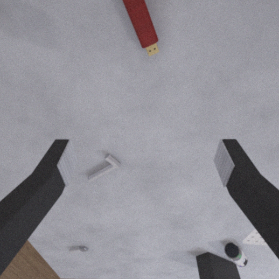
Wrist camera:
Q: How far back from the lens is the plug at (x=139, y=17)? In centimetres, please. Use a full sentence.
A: The plug at (x=139, y=17) is at a depth of 11.9 cm.
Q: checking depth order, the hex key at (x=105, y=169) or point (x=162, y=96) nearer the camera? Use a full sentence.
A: Comparing the hex key at (x=105, y=169) with point (x=162, y=96), the nearer to the camera is point (x=162, y=96).
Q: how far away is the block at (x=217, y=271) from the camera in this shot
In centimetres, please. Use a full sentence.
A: Along the camera's viewing axis, the block at (x=217, y=271) is 35.6 cm out.
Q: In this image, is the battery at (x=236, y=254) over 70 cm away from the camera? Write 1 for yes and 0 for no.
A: 0
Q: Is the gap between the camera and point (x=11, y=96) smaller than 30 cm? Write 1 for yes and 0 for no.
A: 1
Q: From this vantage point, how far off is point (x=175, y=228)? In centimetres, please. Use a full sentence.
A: In camera coordinates, point (x=175, y=228) has a depth of 31.7 cm.
